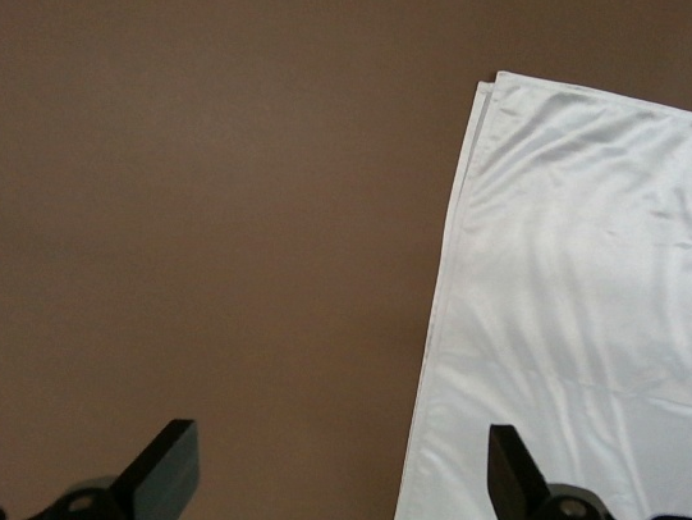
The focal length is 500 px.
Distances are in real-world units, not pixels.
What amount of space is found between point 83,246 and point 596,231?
619 mm

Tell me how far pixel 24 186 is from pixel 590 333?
0.707 m

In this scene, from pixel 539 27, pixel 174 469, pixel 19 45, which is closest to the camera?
pixel 174 469

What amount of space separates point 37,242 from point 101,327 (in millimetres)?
126

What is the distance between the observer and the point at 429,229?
0.589 meters

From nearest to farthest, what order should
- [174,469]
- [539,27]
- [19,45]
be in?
[174,469] → [539,27] → [19,45]

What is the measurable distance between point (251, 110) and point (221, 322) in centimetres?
25.6

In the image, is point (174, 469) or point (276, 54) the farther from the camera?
point (276, 54)

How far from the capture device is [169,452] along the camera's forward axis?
133 millimetres

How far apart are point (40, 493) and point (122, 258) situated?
0.337 m

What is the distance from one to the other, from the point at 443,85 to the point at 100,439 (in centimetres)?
61.4

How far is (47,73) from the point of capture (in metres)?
0.589

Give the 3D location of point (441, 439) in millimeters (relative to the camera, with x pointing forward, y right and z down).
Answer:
(625, 123, 229)

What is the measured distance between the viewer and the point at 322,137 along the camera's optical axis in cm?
58.2

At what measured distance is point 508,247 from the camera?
585mm

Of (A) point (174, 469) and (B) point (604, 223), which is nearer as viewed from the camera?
(A) point (174, 469)

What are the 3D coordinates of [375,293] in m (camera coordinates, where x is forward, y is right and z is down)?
(0.604, 0.036, 0.041)

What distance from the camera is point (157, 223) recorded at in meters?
0.607

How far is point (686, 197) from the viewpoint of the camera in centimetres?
56.3

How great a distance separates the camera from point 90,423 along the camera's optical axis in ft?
2.130

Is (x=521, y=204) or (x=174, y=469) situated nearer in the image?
(x=174, y=469)

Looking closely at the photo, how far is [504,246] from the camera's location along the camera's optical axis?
0.585 m

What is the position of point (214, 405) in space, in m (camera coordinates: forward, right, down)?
(0.636, -0.166, 0.184)
